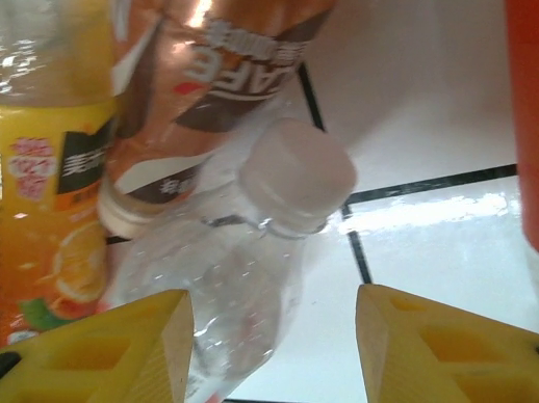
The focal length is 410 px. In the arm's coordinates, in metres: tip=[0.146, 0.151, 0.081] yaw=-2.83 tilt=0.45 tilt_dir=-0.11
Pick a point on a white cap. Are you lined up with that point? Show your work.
White cap: pixel (298, 175)
Spot straight below the gripper: (348, 198)
Offset right in the picture ~ -0.004 m
Offset up in the picture ~ 0.022 m
Picture right, in the arm's axes = (cos(yaw), sin(yaw)) = (cos(-2.83), sin(-2.83)) = (-0.952, -0.307)
Picture up, in the arm's axes = (-sin(yaw), cos(yaw)) = (0.307, -0.952)
Move = offset right * picture right + offset up * picture up = -0.004 * (-0.952, -0.307) + 0.022 * (0.307, -0.952) = (0.011, -0.020) m
Target = tip + move = (0.146, 0.151) + (0.011, -0.020) = (0.157, 0.131) m
Distance to move = sqrt(0.011**2 + (-0.020)**2) = 0.023 m
Lined up (within 0.02 m)? 0.023 >= 0.02, so no
